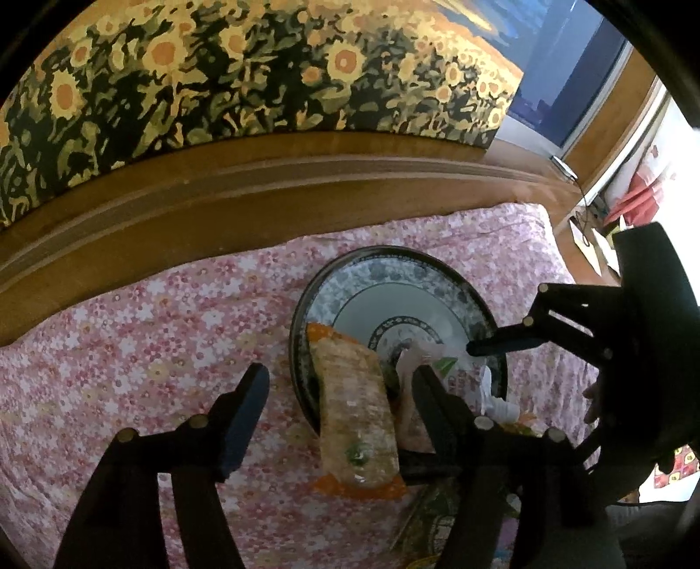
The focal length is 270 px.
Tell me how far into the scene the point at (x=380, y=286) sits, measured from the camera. 8.1 in or so.
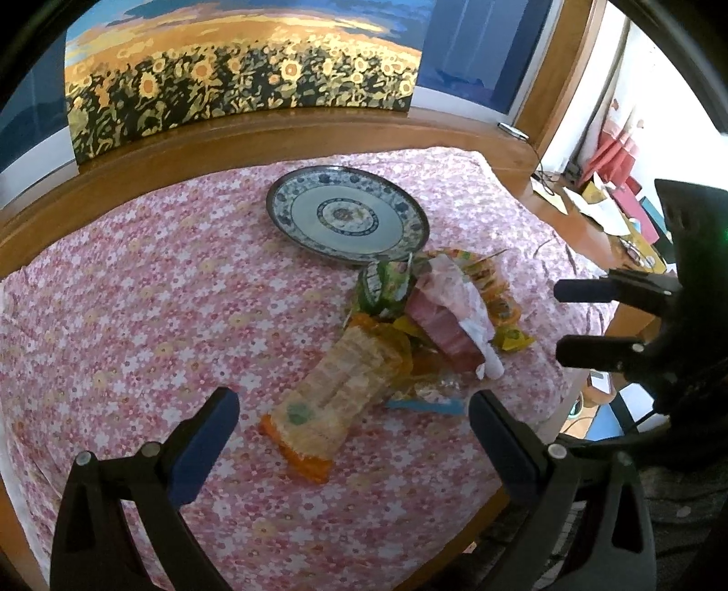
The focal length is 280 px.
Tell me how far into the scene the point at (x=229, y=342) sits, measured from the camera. 7.1 in or so.
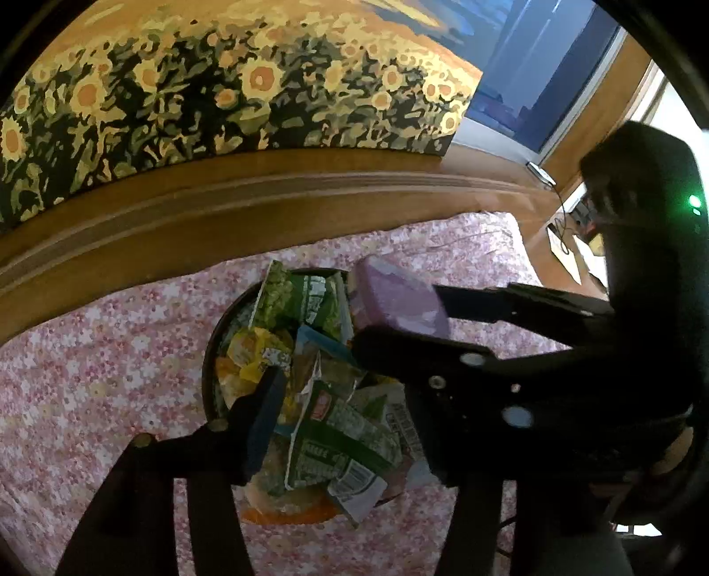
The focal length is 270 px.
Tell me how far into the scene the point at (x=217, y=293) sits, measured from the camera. 6.9 in or so.
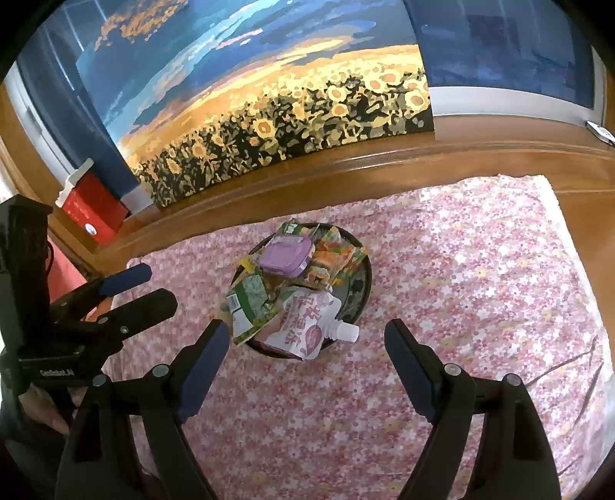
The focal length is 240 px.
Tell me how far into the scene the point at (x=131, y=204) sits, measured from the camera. 20.1 in or so.
